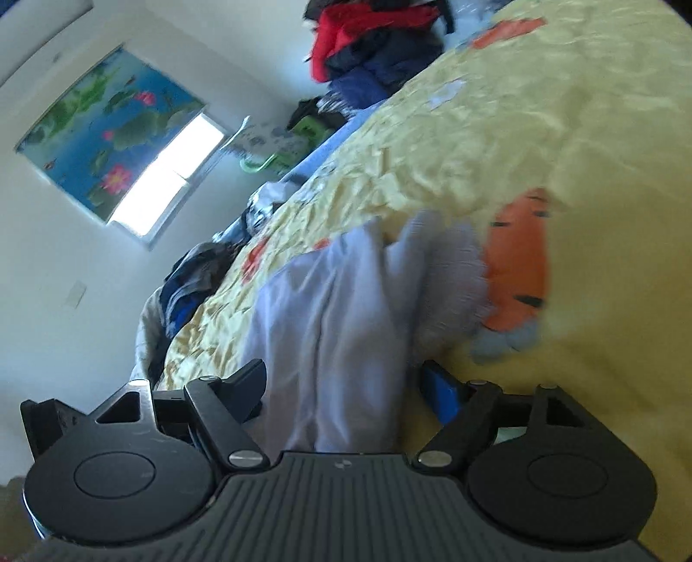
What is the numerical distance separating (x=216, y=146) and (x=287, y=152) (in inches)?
26.43

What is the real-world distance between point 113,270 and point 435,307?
227.2 centimetres

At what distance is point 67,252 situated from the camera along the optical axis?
1578 millimetres

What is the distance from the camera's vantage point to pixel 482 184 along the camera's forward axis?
0.605ft

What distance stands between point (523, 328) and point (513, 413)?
0.050 metres

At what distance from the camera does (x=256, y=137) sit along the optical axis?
6.466 ft

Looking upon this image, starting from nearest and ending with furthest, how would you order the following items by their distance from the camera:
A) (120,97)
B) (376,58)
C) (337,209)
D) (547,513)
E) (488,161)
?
(547,513), (488,161), (337,209), (376,58), (120,97)

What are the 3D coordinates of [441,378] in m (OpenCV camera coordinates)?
(0.037, 0.033, 0.112)

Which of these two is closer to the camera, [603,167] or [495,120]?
[603,167]

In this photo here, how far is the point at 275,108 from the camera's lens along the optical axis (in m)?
2.394

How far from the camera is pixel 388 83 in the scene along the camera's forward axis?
1.115 m

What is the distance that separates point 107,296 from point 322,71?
1.913 metres

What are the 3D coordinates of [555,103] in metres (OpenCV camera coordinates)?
(0.148, -0.128, 0.157)

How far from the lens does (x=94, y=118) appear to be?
159.5 centimetres

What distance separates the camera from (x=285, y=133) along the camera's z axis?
2.063 metres

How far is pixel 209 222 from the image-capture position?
83.90 inches

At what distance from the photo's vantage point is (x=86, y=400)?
5.226 feet

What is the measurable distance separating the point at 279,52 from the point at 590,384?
2.664m

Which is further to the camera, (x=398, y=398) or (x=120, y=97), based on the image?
(x=120, y=97)

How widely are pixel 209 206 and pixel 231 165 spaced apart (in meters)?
0.370

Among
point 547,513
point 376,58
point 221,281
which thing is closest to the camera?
point 547,513

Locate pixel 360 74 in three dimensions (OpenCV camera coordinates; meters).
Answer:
(0.075, -0.897, 1.129)
